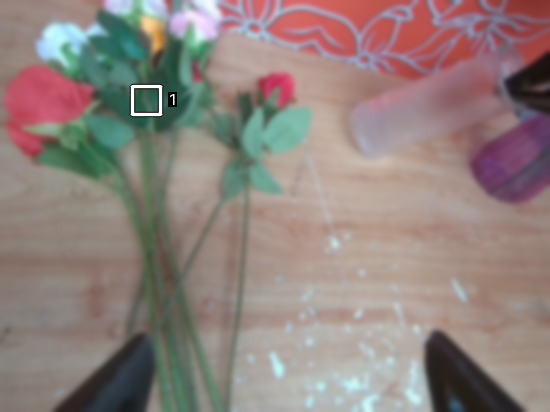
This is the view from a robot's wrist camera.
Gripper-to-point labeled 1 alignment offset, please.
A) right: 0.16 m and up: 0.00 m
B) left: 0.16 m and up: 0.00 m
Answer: B
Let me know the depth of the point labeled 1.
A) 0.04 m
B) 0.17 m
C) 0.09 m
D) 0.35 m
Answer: D
